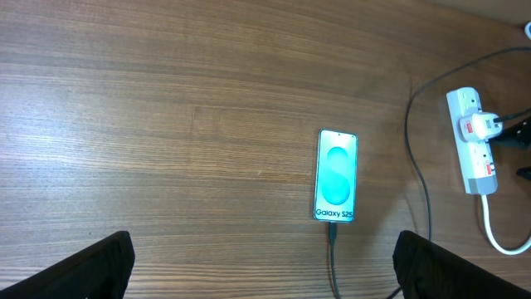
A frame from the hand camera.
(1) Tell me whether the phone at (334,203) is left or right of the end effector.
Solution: right
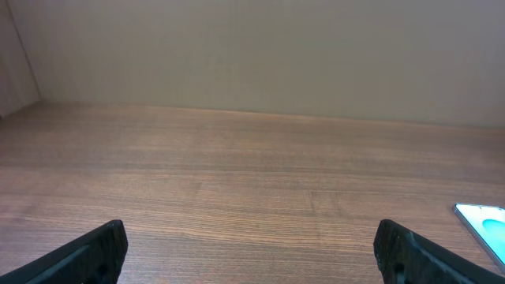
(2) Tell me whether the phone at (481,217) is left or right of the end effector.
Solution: right
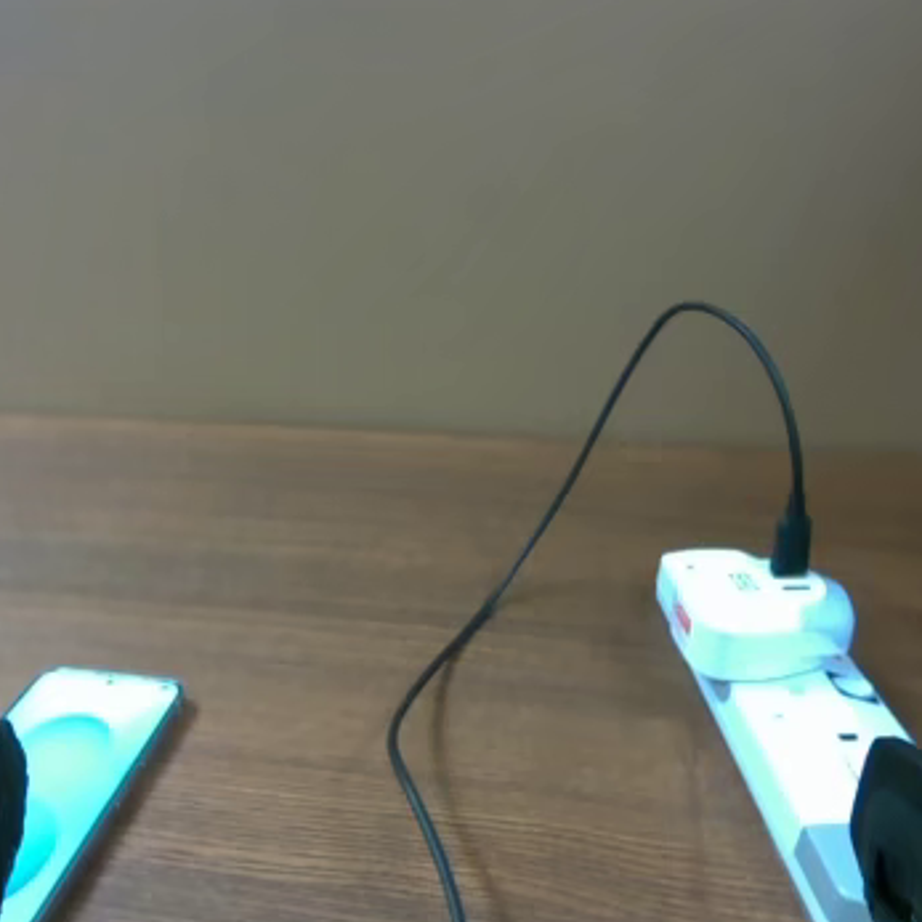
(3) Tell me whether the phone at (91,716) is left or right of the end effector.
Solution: left
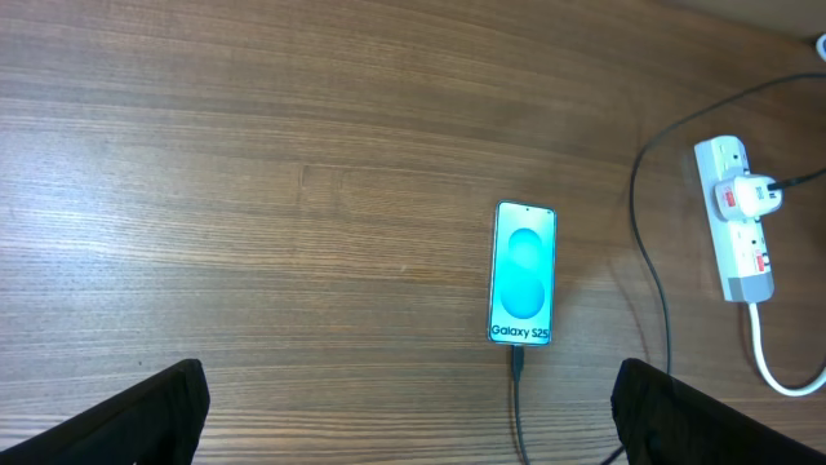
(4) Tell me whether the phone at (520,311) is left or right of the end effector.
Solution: right
